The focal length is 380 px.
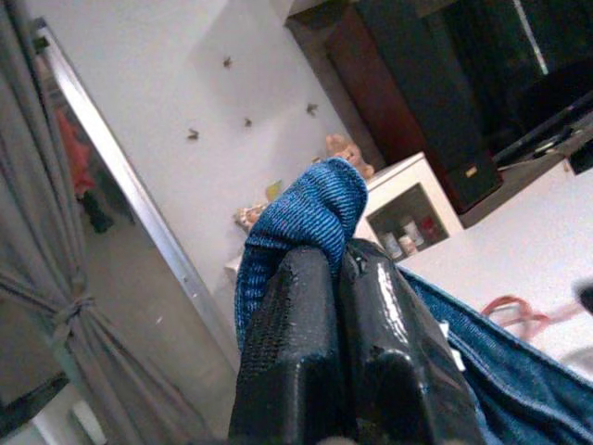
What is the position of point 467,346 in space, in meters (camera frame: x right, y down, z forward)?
(0.052, 0.038, 0.114)

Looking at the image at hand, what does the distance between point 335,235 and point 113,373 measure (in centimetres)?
130.2

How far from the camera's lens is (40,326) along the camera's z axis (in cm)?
126.0

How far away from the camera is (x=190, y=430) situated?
121.1cm

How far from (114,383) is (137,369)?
0.243 ft

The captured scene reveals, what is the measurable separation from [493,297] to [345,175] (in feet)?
1.740

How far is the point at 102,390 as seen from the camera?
113.9 centimetres

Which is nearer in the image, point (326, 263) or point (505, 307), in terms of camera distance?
point (326, 263)

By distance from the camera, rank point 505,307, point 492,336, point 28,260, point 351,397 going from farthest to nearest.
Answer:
1. point 28,260
2. point 505,307
3. point 492,336
4. point 351,397

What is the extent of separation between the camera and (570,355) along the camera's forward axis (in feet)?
1.184

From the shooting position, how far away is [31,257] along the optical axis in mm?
1133

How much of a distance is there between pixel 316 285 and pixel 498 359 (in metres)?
0.076

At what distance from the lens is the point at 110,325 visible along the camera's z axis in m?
1.196

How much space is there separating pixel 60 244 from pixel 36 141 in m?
0.333

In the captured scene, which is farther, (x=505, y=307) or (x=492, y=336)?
(x=505, y=307)

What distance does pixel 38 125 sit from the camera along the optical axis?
3.847 feet

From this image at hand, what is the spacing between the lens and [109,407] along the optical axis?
113.9cm

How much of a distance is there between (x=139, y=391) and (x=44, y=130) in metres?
0.870

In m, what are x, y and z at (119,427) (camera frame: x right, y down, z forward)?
(-0.536, 0.624, 1.141)

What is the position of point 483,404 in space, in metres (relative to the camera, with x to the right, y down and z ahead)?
(0.054, 0.052, 0.107)

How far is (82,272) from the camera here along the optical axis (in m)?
1.188

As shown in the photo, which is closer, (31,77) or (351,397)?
(351,397)

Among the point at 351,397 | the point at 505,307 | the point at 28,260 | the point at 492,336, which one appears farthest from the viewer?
the point at 28,260
